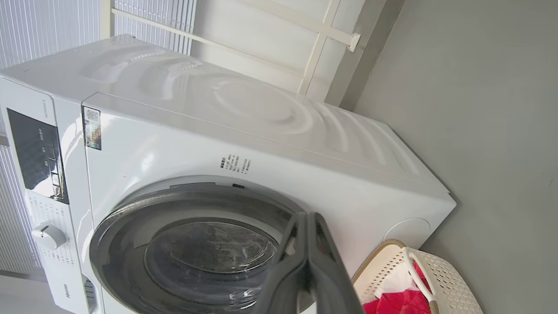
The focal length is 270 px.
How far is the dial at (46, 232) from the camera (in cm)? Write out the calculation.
True size ≈ 5.5 cm
Opposite edges: (40, 224), (57, 248)
Size in pixels = √((57 - 40)² + (248 - 224)²) = 29 px
Distance from the camera = focal length · true size / size in pixels = 270 · 5.5 / 29 = 51.2 cm
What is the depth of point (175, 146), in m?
0.416
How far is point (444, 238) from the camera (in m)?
0.577
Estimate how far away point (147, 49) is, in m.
0.641
